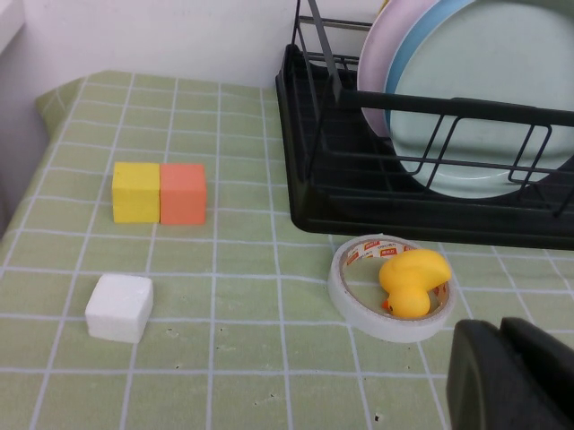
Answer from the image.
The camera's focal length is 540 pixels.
the rack near (359, 193) depth from viewpoint - 18.4 inches
point (213, 24) depth - 26.8 inches
